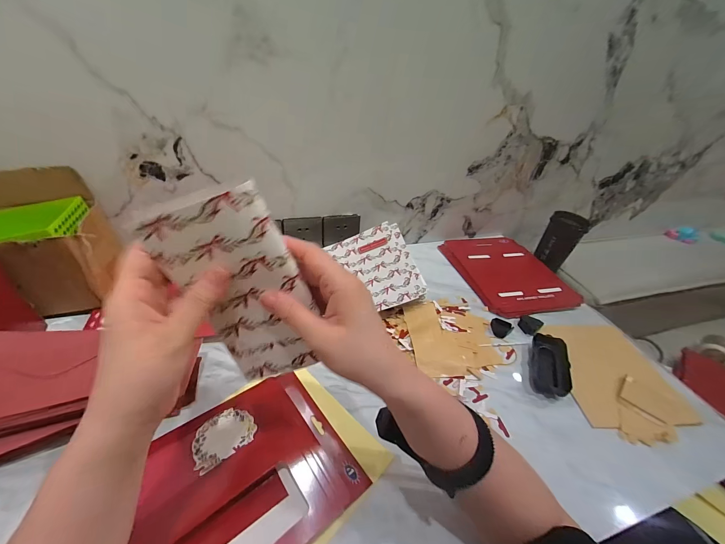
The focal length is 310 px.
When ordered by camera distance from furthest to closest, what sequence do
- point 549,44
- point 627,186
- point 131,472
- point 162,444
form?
point 627,186 → point 549,44 → point 162,444 → point 131,472

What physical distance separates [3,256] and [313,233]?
1.511ft

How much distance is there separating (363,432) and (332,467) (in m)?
0.060

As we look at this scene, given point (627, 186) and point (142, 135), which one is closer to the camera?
point (142, 135)

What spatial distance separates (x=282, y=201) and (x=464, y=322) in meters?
0.426

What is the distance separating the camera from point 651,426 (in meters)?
0.444

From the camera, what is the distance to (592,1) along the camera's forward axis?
1.762ft

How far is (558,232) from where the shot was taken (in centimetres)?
75.1

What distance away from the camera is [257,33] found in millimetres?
452

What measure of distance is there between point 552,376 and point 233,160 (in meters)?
0.653

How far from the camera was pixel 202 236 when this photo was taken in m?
0.214

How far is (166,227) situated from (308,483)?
12.29 inches

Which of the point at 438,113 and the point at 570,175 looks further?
the point at 570,175

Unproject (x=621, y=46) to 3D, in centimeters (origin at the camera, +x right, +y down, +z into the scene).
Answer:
(52.2, -45.4, 61.6)

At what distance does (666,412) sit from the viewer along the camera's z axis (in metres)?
0.455

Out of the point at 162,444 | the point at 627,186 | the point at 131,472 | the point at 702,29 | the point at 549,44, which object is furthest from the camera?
the point at 627,186

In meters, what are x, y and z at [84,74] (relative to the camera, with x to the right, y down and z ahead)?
(-0.384, -0.273, 0.424)

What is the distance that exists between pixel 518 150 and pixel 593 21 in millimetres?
241

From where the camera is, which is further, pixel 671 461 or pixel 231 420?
pixel 671 461

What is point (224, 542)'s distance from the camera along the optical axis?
12.40 inches

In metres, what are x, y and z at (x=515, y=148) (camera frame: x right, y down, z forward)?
(0.350, -0.281, 0.698)

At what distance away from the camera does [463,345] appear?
0.528 metres

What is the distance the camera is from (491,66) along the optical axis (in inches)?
22.08
